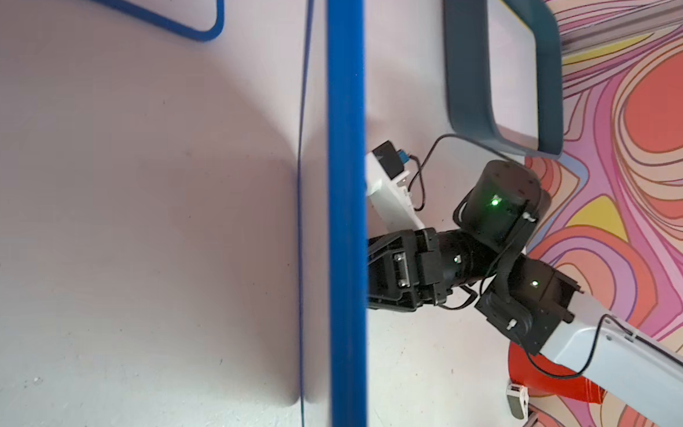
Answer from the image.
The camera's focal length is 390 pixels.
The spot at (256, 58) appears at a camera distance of 13.2 inches.
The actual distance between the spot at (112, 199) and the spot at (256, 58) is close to 6.0 inches.
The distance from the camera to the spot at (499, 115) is 24.7 inches.
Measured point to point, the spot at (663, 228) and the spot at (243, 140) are 28.6 inches apart.
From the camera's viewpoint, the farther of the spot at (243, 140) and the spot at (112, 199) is the spot at (243, 140).
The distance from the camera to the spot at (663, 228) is 24.8 inches.
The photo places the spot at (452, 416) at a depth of 20.5 inches.
